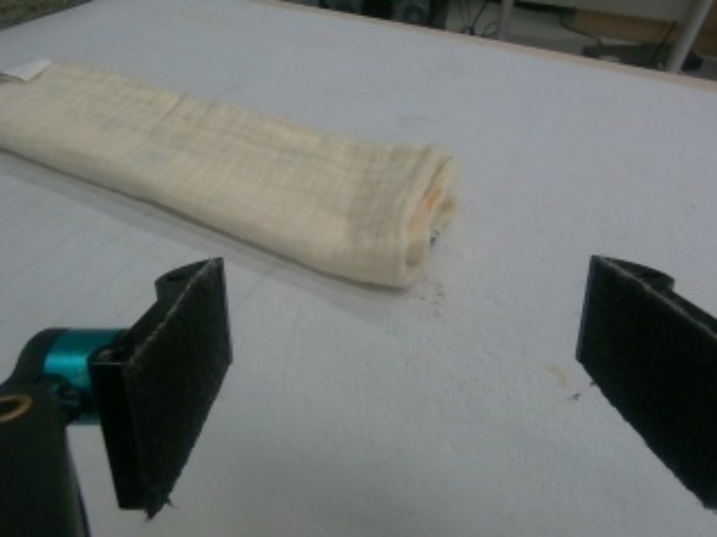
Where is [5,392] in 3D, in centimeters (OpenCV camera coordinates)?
(-4.6, 1.6, 6.2)

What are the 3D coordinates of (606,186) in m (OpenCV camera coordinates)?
(0.137, -0.045, 0.269)

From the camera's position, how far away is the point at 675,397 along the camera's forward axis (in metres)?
0.076

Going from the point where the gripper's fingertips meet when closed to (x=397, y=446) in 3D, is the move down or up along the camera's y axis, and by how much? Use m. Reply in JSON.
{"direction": "down", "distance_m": 0.052}

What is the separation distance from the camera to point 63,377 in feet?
0.231

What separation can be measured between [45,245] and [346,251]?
14.4cm

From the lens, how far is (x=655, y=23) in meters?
2.025

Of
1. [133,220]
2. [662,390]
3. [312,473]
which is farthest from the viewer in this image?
[133,220]

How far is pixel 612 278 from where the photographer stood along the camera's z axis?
0.091m

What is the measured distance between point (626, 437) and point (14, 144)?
0.326 metres

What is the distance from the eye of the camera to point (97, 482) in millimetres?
150

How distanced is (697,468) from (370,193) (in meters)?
0.170

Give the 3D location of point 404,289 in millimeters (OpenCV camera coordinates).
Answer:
(20, 9, 210)

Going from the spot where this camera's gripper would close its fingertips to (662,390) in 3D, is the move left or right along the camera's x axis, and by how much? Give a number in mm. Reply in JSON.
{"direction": "right", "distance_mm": 41}

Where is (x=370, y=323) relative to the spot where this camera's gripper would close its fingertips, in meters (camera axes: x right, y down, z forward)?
(-0.003, 0.016, 0.084)

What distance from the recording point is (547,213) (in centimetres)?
25.0

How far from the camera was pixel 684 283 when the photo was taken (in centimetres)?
21.6

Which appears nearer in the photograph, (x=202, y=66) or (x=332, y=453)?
(x=332, y=453)

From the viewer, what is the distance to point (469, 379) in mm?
179

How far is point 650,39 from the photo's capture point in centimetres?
206.6

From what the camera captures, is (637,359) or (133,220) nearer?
(637,359)

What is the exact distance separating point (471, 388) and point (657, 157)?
8.33 inches

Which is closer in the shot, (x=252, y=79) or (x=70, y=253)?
(x=70, y=253)

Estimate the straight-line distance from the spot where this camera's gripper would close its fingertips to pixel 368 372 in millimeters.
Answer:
75

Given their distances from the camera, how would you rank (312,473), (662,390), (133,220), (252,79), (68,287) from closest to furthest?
1. (662,390)
2. (312,473)
3. (68,287)
4. (133,220)
5. (252,79)

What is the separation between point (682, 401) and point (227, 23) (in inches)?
18.99

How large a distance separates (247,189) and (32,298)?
0.103 meters
